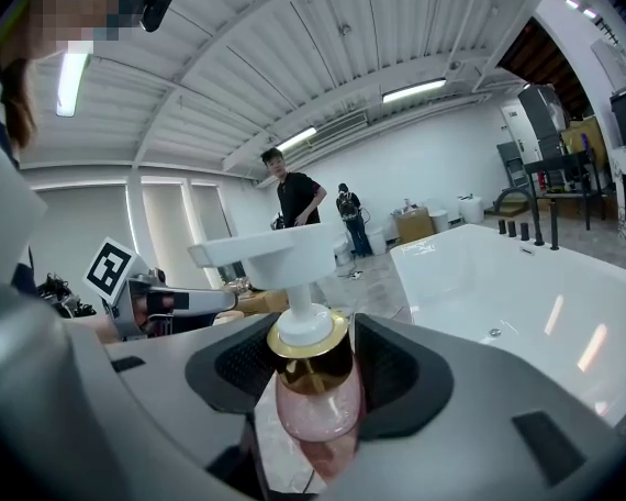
Operator: Depth ordering question: the spot at pixel [245, 120] in front of the spot at pixel [271, 131] relative to the camera? Yes or no?
Robot: Yes
Operator: depth from camera for the spot at pixel [348, 199]
Robot: Around 3.09 m
Operator: What's the depth of the spot at pixel [246, 164] in this frame?
Robot: Around 3.42 m
Operator: Estimate the real-world distance between the spot at pixel [245, 120] and the spot at pixel [271, 131].
Robot: Around 0.51 m
Operator: Length of the straight line joining the spot at pixel [275, 119] and the spot at pixel [177, 154]?
Robot: Around 1.81 m
Operator: Which one is closer up, the spot at pixel [215, 122] or the spot at pixel [275, 119]?
Robot: The spot at pixel [215, 122]
Operator: How far back from the lens is the spot at pixel [177, 154]?
Robot: Around 2.12 m
Operator: I need the actual distance from the spot at pixel [348, 199] to the spot at pixel [215, 122], not the on-screen one.
Robot: Around 2.66 m
